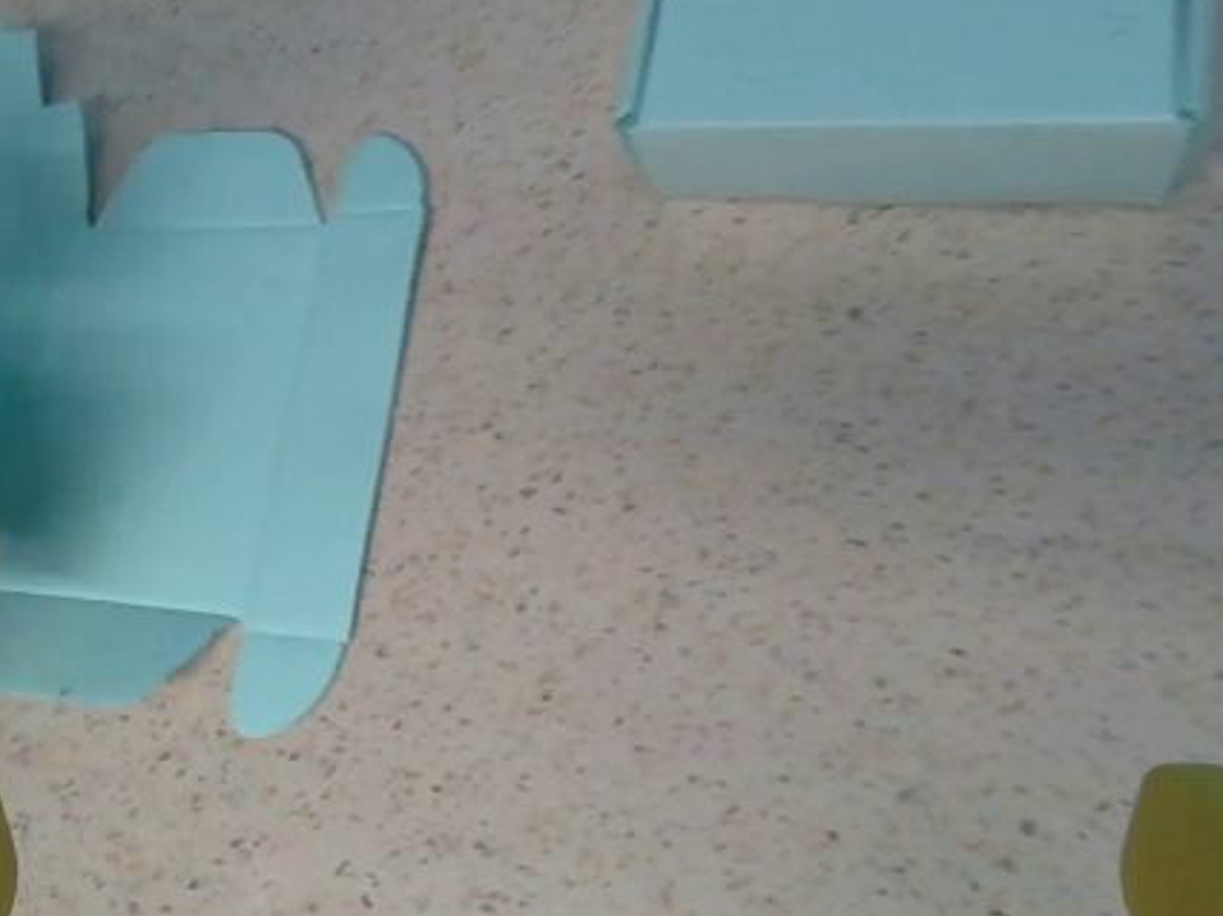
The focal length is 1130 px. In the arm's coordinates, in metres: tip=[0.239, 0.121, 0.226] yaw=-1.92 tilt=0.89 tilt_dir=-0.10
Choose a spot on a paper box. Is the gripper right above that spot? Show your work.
Paper box: at (185, 380)
Spot straight below the gripper: (813, 854)
Error right in the picture ≈ -0.201 m
Error up in the picture ≈ 0.159 m
Picture right, in the arm's axes = (cos(yaw), sin(yaw)) = (cos(-1.92), sin(-1.92)) = (-0.342, -0.940)
Picture up, in the arm's axes = (-sin(yaw), cos(yaw)) = (0.940, -0.342)
Move = error right × picture right + error up × picture up = -0.201 × (-0.342, -0.940) + 0.159 × (0.940, -0.342) = (0.218, 0.135) m
Target = tip + move = (0.239, 0.121) + (0.218, 0.135) = (0.457, 0.256) m
Distance to move = √(0.218² + 0.135²) = 0.256 m
Lined up (within 0.02 m)? 0.256 ≥ 0.02, so no
